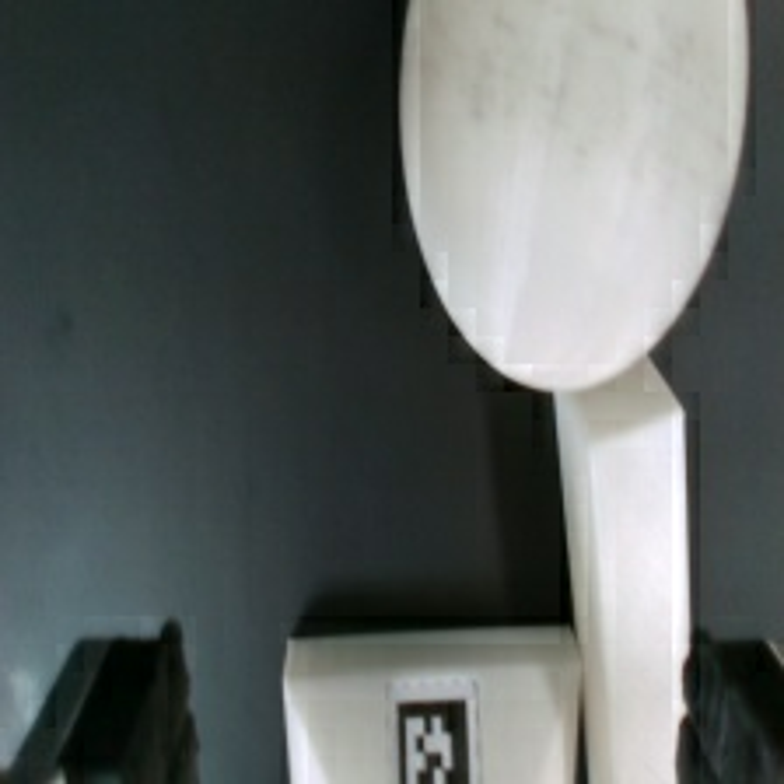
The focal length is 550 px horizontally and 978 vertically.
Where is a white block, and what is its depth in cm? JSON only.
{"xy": [488, 705], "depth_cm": 16.0}
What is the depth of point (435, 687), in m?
0.16
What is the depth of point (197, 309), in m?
0.14
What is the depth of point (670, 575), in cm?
12.8
